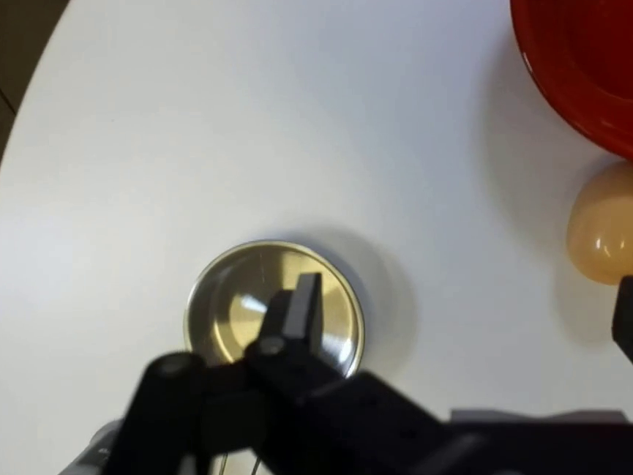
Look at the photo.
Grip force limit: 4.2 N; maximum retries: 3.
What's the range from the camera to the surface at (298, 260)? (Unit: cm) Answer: 30.9 centimeters.
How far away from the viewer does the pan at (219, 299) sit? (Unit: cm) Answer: 31.5 centimeters.
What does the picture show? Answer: A black robot gripper is over a white table with a shiny round metal container, a red dish and a rounded peach-coloured object.
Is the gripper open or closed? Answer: The gripper looks open.
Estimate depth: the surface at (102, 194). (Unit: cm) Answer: 33.4 centimeters.
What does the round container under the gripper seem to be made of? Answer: It seems to be made of shiny metal.
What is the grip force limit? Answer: 4.2 N
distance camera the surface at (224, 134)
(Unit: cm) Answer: 31.5 centimeters.
